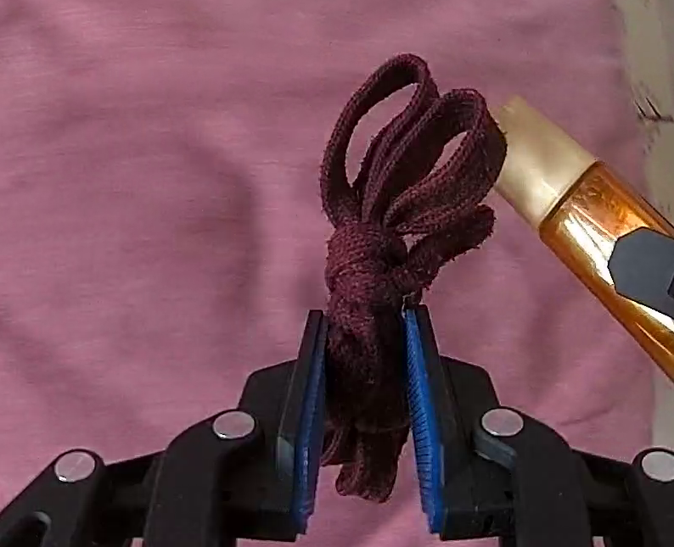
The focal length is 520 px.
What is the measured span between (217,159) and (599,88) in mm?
231

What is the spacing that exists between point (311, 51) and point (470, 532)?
0.191 metres

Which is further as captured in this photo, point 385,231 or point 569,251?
point 569,251

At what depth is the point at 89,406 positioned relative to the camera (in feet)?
0.601

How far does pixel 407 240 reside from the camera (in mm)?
118

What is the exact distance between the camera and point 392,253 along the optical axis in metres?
0.115

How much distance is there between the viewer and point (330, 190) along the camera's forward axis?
0.122 m

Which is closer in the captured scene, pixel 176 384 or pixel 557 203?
pixel 557 203

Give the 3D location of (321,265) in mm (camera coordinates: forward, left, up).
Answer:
(212, 6, 3)

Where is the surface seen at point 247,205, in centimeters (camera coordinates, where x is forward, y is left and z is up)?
(20.0, 3.5, 2.6)

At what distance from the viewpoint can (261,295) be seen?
204 mm

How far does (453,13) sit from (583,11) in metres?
0.108

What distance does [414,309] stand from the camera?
4.48 inches

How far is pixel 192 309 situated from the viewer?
0.195 meters

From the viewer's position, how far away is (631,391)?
290mm

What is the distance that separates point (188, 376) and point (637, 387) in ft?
0.890

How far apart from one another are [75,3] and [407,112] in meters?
0.149

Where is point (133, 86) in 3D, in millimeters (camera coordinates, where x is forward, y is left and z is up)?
(180, 79, 69)

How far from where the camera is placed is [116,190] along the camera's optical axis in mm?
181

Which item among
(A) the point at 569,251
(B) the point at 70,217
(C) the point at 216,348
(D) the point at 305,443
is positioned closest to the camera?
(D) the point at 305,443

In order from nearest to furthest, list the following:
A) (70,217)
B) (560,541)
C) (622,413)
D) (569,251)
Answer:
1. (560,541)
2. (569,251)
3. (70,217)
4. (622,413)

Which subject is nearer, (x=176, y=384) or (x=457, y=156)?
(x=457, y=156)

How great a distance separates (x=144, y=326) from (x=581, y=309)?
0.736 ft
